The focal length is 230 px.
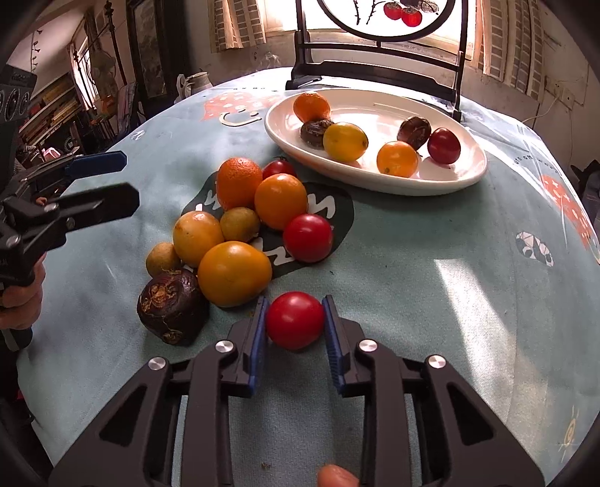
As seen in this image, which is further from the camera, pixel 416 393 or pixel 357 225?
pixel 357 225

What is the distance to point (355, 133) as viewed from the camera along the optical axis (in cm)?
17.7

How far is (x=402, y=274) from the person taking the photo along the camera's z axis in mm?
132

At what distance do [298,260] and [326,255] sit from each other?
0.02 m

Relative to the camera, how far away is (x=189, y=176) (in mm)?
224

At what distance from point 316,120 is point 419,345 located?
224 millimetres

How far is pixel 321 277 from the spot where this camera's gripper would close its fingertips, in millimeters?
24

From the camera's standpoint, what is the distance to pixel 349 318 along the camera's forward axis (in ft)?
0.40

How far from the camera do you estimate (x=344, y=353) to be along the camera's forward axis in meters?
0.07

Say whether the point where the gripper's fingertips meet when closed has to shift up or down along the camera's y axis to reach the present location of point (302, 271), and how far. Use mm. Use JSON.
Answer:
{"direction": "up", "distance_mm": 20}

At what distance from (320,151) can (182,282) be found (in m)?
0.17

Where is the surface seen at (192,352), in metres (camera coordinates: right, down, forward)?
(-0.061, 0.062, 0.113)

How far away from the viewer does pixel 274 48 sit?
0.89m

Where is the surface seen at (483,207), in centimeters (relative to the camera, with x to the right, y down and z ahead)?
(17.0, -3.4, 15.8)

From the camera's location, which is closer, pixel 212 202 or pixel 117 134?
pixel 212 202

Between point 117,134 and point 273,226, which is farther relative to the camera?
point 117,134

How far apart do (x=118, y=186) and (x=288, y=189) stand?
103mm

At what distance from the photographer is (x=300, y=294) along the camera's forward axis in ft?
0.37

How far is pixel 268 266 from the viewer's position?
12.7cm

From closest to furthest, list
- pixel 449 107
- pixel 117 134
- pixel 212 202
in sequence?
pixel 212 202 < pixel 449 107 < pixel 117 134

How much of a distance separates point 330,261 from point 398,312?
0.05 meters

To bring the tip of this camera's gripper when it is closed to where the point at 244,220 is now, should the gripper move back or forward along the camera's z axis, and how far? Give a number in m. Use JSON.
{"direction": "forward", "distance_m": 0.022}

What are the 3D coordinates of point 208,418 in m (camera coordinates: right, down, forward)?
(-0.023, 0.046, 0.044)

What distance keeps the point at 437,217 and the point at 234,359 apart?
0.17m

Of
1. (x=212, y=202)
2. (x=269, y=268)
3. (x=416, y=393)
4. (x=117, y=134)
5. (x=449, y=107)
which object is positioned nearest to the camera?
(x=416, y=393)

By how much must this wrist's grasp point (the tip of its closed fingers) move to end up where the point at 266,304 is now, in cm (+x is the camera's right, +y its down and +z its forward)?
(-1.7, -0.6, -1.6)

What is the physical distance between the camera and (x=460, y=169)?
0.628 ft
